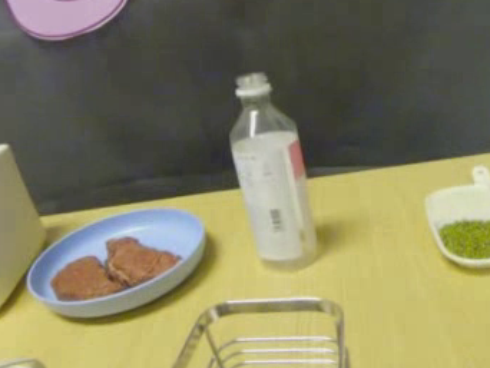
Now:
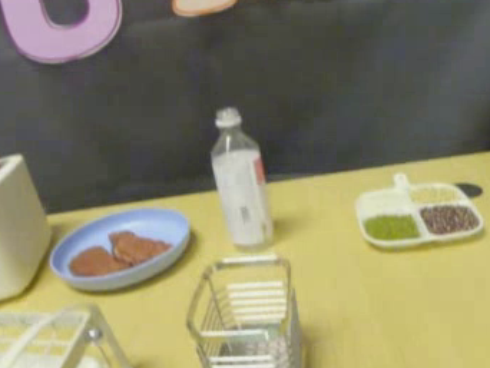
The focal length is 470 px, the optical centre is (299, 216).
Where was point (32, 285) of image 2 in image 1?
[7, 305]
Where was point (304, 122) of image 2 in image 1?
[356, 102]
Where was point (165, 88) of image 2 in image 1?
[186, 63]
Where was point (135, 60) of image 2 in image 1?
[150, 33]
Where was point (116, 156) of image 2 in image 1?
[131, 147]
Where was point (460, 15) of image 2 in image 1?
out of view
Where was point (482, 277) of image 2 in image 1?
out of view
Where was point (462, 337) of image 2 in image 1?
out of view
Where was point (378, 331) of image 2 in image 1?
out of view
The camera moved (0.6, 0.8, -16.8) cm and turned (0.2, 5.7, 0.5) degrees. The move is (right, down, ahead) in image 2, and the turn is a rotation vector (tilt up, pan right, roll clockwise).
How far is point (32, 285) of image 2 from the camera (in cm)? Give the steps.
Same point in image 1: (7, 305)
Lens distortion: too large to triangulate
Depth: about 59.8 cm
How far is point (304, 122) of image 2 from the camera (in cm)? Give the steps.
Same point in image 1: (356, 102)
Lens distortion: too large to triangulate
Depth: about 89.1 cm
